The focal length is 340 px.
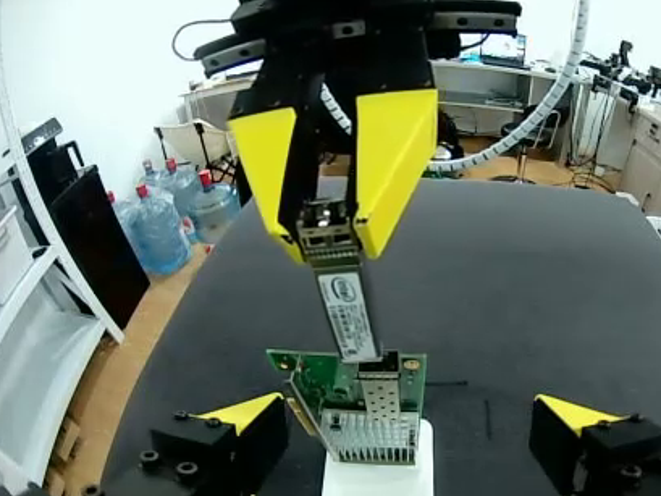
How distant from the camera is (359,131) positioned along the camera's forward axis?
0.338ft

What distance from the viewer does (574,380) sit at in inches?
8.99

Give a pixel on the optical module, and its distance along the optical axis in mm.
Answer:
(345, 304), 104 mm

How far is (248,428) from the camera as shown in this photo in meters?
0.082

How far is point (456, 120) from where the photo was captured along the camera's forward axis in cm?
244.3

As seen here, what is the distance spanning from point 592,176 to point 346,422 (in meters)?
2.646

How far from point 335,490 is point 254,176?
8.53 inches

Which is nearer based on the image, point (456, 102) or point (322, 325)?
point (322, 325)

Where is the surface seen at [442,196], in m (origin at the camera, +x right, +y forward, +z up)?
(0.167, 0.494, 0.081)

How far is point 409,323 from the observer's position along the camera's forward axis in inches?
12.54

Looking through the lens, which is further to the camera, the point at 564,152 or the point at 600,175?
the point at 564,152

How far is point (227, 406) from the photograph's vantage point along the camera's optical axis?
10.86 inches

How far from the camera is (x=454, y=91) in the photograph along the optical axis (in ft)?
7.684

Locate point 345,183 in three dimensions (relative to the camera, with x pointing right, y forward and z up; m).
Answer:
(0.022, 0.567, 0.109)

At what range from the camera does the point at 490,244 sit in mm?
392

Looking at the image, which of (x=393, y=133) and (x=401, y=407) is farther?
(x=401, y=407)

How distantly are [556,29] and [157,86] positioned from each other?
117.60 inches

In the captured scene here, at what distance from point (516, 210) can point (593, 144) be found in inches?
84.87
